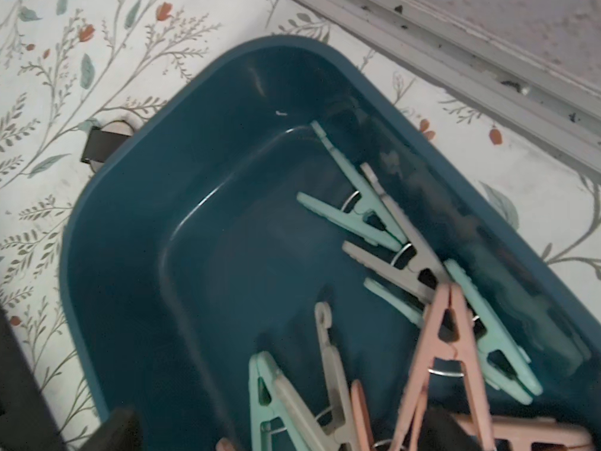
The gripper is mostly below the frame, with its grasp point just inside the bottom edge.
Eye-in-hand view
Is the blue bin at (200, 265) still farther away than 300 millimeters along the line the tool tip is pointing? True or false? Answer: false
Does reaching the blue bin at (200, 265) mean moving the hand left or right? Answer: I'd say left.
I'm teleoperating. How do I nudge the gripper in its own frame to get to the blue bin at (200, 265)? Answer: Go 49 millimeters to the left, 44 millimeters down and 131 millimeters forward.
